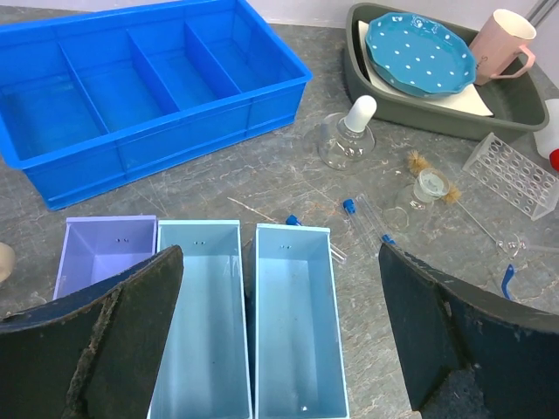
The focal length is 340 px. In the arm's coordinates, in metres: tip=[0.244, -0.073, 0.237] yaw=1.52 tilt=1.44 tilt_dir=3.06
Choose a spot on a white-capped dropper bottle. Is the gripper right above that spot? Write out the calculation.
White-capped dropper bottle: at (346, 140)
Going straight down, the gripper lands at: (244, 333)
Error right in the image ≈ 0.119 m
Error up in the image ≈ 0.247 m
Image right, in the arm's axes = (cos(yaw), sin(yaw)) = (cos(1.52), sin(1.52)) = (0.051, 0.999)
Image up, in the arm's axes = (-sin(yaw), cos(yaw)) = (-0.999, 0.051)
Move = error right * image right + error up * image up = 0.119 * (0.051, 0.999) + 0.247 * (-0.999, 0.051) = (-0.241, 0.131) m
Goal = tip + move = (0.244, -0.073) + (-0.241, 0.131) = (0.003, 0.058) m
Distance to move = sqrt((-0.241)^2 + 0.131^2) = 0.274 m
Lined up (within 0.02 m)? 0.274 >= 0.02, so no
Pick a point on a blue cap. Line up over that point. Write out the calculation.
Blue cap: at (348, 204)
Going straight down, the gripper lands at: (244, 333)
Error right in the image ≈ 0.131 m
Error up in the image ≈ 0.181 m
Image right, in the arm's axes = (cos(yaw), sin(yaw)) = (cos(1.52), sin(1.52)) = (0.051, 0.999)
Image up, in the arm's axes = (-sin(yaw), cos(yaw)) = (-0.999, 0.051)
Move = error right * image right + error up * image up = 0.131 * (0.051, 0.999) + 0.181 * (-0.999, 0.051) = (-0.174, 0.140) m
Goal = tip + move = (0.244, -0.073) + (-0.174, 0.140) = (0.070, 0.067) m
Distance to move = sqrt((-0.174)^2 + 0.140^2) = 0.223 m
Lined up before the move (within 0.02 m)? 0.223 >= 0.02, so no
